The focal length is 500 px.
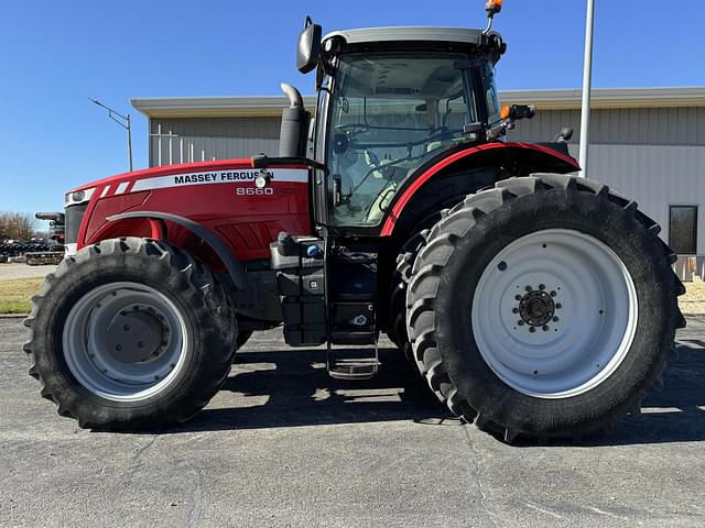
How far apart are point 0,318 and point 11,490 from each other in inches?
268

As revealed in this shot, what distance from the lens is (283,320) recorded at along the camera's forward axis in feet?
11.4

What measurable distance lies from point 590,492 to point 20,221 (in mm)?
55977

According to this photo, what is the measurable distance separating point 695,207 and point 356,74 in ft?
40.6

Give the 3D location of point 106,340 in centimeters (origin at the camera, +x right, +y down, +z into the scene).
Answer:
(-158, 49, 323)

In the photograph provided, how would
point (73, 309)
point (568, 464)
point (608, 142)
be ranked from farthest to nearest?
point (608, 142) → point (73, 309) → point (568, 464)

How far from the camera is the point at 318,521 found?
84.2 inches

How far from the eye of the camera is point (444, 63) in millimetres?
3611

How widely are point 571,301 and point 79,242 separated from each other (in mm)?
3490

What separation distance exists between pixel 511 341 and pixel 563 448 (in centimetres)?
66

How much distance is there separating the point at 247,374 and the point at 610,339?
2.98 m

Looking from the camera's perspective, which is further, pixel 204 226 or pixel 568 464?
pixel 204 226

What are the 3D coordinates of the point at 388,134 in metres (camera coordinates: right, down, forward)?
(0.26, -0.94, 3.65)

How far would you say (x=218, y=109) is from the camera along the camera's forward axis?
40.1 ft

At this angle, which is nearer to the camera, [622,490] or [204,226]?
[622,490]

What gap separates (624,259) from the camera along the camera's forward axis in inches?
117

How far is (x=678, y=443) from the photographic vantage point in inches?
115

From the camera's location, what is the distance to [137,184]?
12.1 ft

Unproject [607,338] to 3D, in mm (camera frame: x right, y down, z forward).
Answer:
(1578, 460, 3115)

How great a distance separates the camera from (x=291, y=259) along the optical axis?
3.49 metres

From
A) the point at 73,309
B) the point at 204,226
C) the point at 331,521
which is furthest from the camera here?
the point at 204,226

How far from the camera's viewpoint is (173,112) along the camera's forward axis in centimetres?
1235
